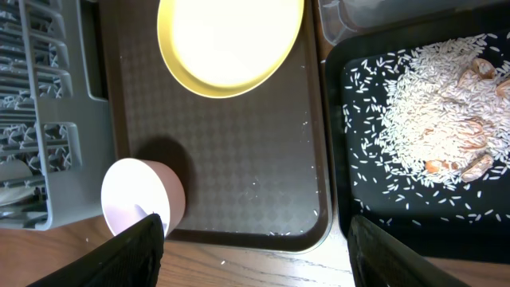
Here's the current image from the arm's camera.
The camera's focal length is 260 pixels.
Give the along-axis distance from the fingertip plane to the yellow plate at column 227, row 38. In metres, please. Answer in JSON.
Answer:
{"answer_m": 0.254}
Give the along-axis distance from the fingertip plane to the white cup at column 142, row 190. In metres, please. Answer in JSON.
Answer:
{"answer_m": 0.234}
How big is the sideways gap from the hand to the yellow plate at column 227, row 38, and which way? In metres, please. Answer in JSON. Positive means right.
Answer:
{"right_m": -0.031}
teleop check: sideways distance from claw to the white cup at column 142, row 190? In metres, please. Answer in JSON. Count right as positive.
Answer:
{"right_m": -0.160}
